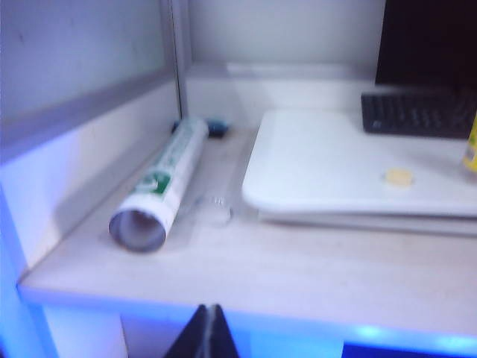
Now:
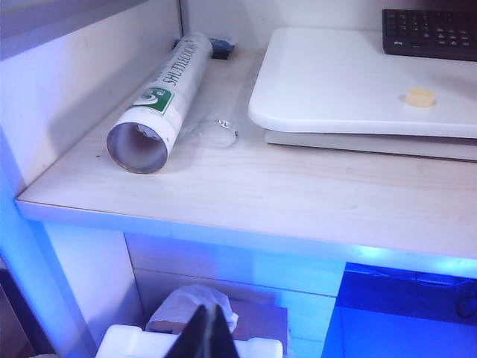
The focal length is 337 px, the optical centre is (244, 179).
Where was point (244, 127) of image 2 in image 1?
[238, 205]
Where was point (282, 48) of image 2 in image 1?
[272, 129]
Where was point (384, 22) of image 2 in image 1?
[363, 105]
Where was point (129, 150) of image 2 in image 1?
[130, 232]
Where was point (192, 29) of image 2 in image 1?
[190, 112]
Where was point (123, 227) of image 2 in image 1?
[122, 309]
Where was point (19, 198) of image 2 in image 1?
[22, 284]
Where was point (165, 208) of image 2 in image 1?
[163, 290]
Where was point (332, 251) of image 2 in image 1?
[327, 332]
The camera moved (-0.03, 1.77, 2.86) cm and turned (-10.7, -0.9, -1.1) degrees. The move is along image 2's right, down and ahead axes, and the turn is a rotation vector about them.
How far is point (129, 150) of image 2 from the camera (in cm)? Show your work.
Match in image 1: (130, 232)
Lens distortion: small
With the camera's turn undone = (130, 232) rotated by (10.7, 0.9, 1.1) degrees = (137, 166)
Disparity in y = 166 - 150 = 16 px
Pixels from centre = 166 - 179 = -13 px
Depth = (focal length × move down - pixels from centre × move ahead) / disparity = (337 × 1.77 - (-13) × 2.86) / 16 = (596.49 - (-37.18)) / 16 = 633.67 / 16 = 39.6 cm
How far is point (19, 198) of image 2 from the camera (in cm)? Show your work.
Match in image 1: (22, 284)
Lens distortion: small
With the camera's turn undone = (22, 284) rotated by (10.7, 0.9, 1.1) degrees = (36, 213)
Disparity in x = 36 - 19 = 17 px
Pixels from centre = 36 - 244 = -208 px
Depth = (focal length × move right - pixels from centre × move ahead) / disparity = (337 × (-0.03) - (-208) × 2.86) / 17 = (-10.11 - (-594.88)) / 17 = 584.77 / 17 = 34.4 cm
